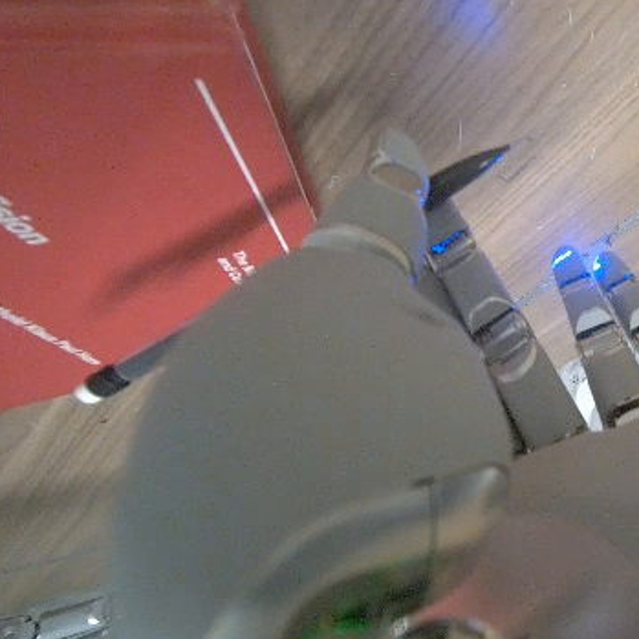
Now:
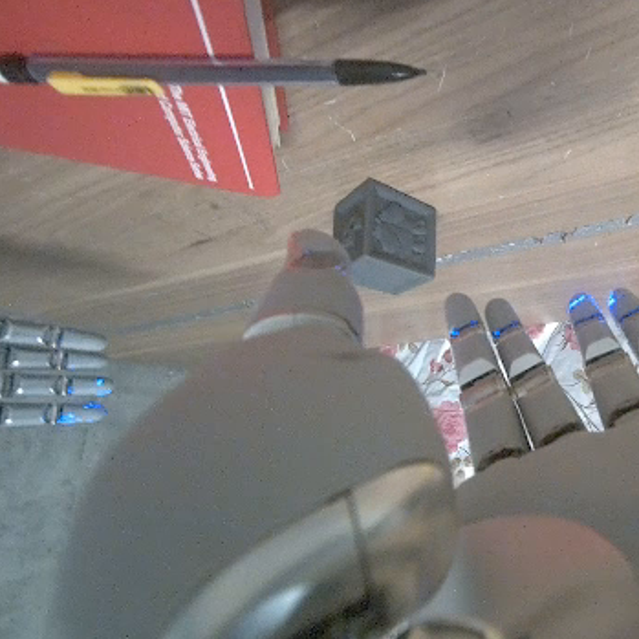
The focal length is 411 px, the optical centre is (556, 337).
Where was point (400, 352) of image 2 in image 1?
hidden
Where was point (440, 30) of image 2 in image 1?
[448, 84]
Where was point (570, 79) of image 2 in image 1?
[580, 72]
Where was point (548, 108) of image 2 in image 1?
[565, 113]
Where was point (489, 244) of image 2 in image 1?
[539, 282]
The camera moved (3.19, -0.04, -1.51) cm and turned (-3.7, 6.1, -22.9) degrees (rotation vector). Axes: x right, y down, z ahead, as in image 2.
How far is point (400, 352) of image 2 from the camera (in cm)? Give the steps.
In image 1: hidden, so can't triangulate
Estimated depth ≈ 73.7 cm
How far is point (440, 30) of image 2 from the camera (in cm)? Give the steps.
In image 1: (448, 84)
Lens distortion: small, but non-square pixels can throw off triangulation
Estimated depth ≈ 18.2 cm
